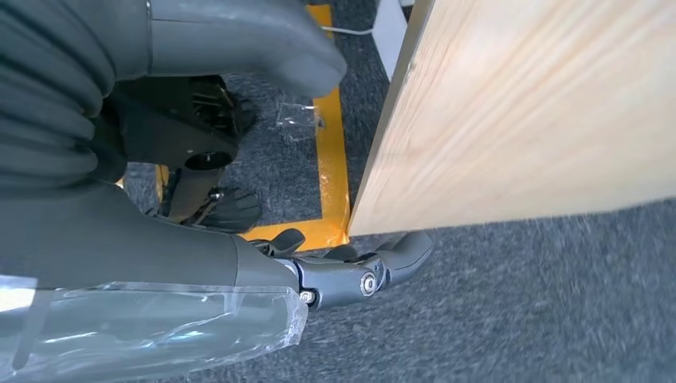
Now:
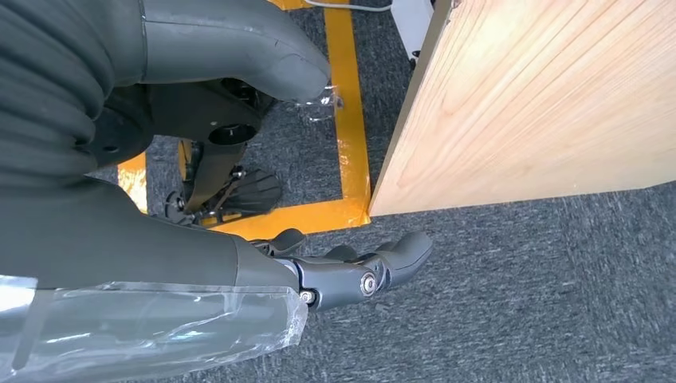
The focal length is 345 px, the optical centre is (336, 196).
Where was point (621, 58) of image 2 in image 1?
[570, 110]
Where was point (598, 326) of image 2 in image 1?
[569, 345]
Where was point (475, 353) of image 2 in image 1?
[451, 374]
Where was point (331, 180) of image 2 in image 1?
[310, 200]
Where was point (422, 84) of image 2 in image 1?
[386, 129]
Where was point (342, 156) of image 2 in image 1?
[322, 176]
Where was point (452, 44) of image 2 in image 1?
[411, 98]
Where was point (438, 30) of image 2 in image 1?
[397, 86]
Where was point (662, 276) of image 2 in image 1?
[629, 296]
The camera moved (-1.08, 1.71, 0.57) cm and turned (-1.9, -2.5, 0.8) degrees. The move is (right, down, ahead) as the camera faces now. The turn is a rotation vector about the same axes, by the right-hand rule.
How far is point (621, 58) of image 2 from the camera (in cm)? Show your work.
In image 1: (570, 110)
Lens distortion: small
With the camera's turn undone = (570, 110) rotated by (1.9, 2.5, -0.8) degrees = (594, 91)
Disparity in y = 91 - 58 = 33 px
Pixels from centre = 91 - 196 = -105 px
Depth = (focal length * move down - pixels from centre * move ahead) / disparity = (345 * 1.71 - (-105) * 0.57) / 33 = (589.95 - (-59.85)) / 33 = 649.8 / 33 = 19.7 cm
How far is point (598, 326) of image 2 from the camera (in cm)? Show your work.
In image 1: (569, 345)
Lens distortion: small
With the camera's turn undone = (569, 345) rotated by (1.9, 2.5, -0.8) degrees = (590, 333)
Disparity in x = 590 - 598 = -8 px, too small to triangulate
Estimated depth: about 65.4 cm
